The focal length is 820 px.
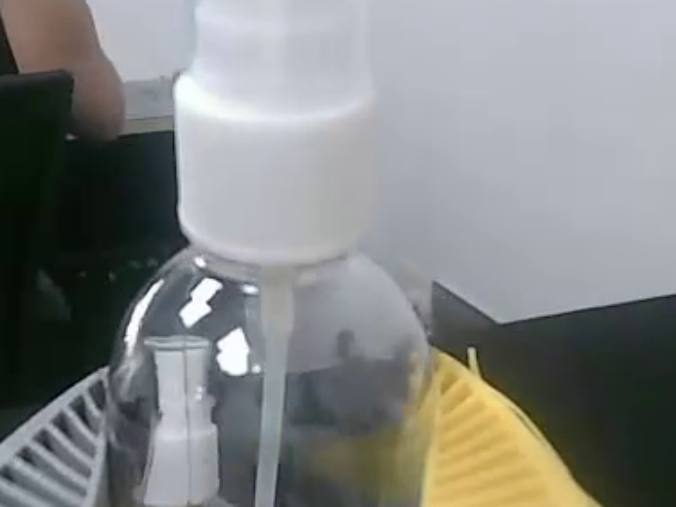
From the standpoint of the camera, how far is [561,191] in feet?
3.515

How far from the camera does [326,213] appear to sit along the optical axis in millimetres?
93

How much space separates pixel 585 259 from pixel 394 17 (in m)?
0.551

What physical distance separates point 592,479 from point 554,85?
0.742 m

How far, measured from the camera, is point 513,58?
1118 mm

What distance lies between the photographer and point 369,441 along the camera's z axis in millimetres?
100

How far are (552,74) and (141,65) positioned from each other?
45.78 inches

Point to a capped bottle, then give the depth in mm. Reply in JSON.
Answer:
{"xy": [272, 432], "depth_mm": 97}

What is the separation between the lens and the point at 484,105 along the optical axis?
1.190 meters

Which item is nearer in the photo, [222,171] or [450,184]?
[222,171]

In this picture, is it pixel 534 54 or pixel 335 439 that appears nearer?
pixel 335 439

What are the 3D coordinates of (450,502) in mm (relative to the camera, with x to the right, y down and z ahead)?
(13, 29, 98)

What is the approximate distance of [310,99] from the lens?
87 mm

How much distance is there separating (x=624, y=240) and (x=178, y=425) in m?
0.955

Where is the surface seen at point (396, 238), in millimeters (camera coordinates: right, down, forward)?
(103, -27, 1469)

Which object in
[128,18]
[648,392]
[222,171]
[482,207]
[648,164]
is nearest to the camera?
[222,171]

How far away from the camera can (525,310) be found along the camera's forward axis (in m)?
1.172

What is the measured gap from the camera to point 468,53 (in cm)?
120.3
